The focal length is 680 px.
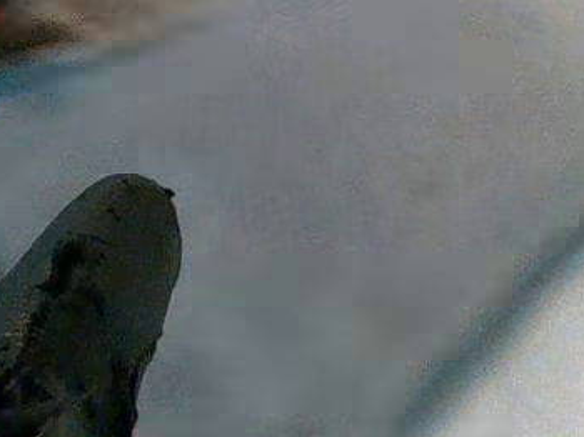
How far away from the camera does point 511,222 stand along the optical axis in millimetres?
317

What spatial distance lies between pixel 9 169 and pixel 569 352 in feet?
0.896

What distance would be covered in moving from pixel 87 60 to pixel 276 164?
108mm

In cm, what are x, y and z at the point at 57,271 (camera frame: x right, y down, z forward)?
(-2.4, 0.5, 7.4)

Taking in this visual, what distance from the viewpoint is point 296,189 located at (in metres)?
0.282

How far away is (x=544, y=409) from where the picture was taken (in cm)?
30.5

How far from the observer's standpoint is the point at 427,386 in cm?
31.1

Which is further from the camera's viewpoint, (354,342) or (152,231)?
(354,342)

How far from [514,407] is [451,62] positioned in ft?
0.536

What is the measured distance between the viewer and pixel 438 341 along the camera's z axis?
0.307 metres

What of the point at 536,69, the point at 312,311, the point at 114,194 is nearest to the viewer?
the point at 114,194

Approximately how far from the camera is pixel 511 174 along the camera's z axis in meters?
0.316

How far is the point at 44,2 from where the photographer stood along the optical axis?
345 mm

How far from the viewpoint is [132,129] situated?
0.977 feet

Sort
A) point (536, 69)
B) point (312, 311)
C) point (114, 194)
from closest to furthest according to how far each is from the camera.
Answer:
1. point (114, 194)
2. point (312, 311)
3. point (536, 69)

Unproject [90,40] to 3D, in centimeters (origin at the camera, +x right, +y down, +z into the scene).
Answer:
(-10.3, -9.2, 35.5)

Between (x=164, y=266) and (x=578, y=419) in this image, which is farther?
(x=578, y=419)

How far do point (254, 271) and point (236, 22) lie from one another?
121mm

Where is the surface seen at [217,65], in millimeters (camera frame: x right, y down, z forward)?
(-33, -68, 304)

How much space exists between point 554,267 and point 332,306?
0.455 feet

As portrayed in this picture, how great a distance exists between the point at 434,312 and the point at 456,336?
0.069 feet

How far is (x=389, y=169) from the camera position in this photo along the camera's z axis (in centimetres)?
29.3

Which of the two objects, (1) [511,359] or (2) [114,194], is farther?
(1) [511,359]
